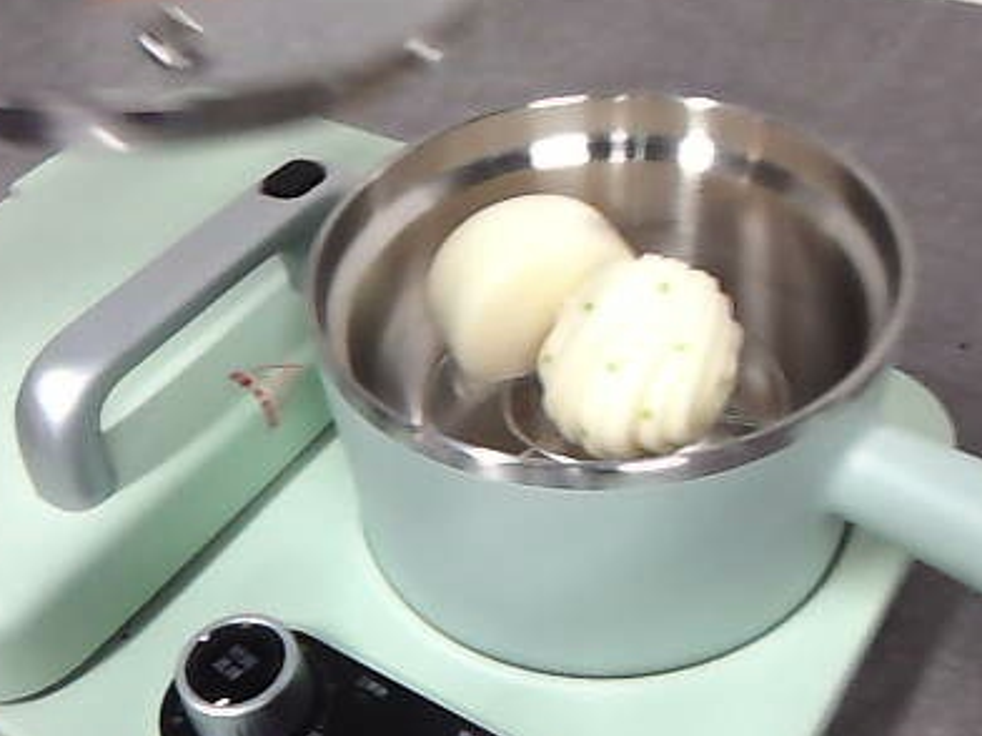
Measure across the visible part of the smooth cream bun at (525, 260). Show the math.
Physical span ≈ 6.0 cm
Edge pixels: (446, 351), (579, 201)
Apparent span = √((579 − 446)² + (351 − 201)²) = 200 px
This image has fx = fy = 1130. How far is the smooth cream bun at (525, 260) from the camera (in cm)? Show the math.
Distance = focal length × physical span / apparent span = 1130 × 6.0 / 200 = 33.9 cm
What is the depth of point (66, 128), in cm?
25.8
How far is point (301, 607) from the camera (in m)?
0.336
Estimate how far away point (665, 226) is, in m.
0.349
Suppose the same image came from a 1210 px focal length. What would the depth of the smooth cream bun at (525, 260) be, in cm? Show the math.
Distance = focal length × physical span / apparent span = 1210 × 6.0 / 200 = 36.3 cm
